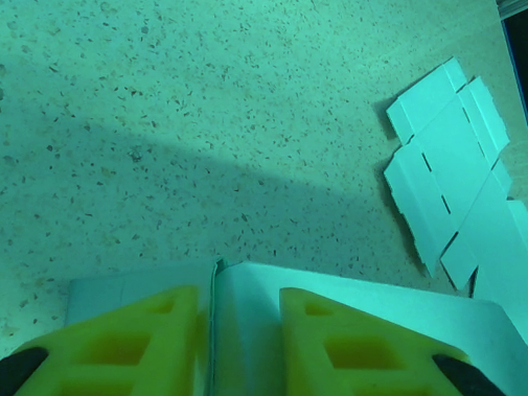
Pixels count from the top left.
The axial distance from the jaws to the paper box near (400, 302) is 2.7 cm.
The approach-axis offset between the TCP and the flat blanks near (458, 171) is 30.6 cm.
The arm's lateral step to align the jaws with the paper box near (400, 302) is 5.1 cm to the right.
